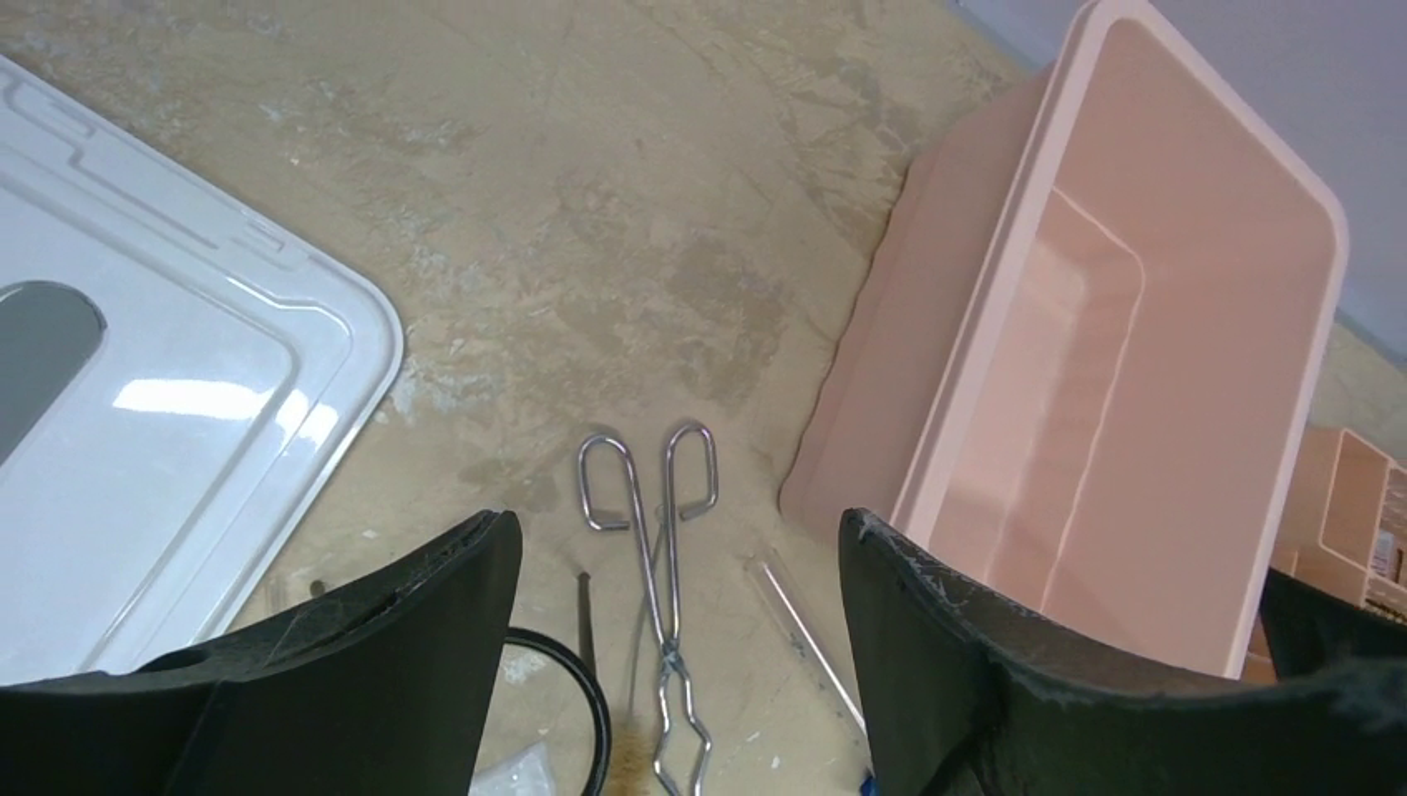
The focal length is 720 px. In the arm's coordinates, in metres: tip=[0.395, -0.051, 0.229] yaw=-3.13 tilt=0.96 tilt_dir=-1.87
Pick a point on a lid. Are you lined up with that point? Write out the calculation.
Lid: at (203, 340)
Where the gripper would land if lowered straight down: (516, 479)
Offset right in the image ≈ -0.126 m
Offset up in the image ≈ 0.056 m
Image right, in the arm's axes = (cos(yaw), sin(yaw)) = (cos(-3.13), sin(-3.13)) = (-1.000, -0.012)
Image up, in the arm's axes = (-sin(yaw), cos(yaw)) = (0.012, -1.000)
Move = offset right × image right + offset up × image up = -0.126 × (-1.000, -0.012) + 0.056 × (0.012, -1.000) = (0.127, -0.054) m
New position = tip + move = (0.395, -0.051) + (0.127, -0.054) = (0.522, -0.105) m
Length of the move = √(0.127² + (-0.054)²) = 0.138 m
Lined up (within 0.02 m)? 0.138 ≥ 0.02, so no
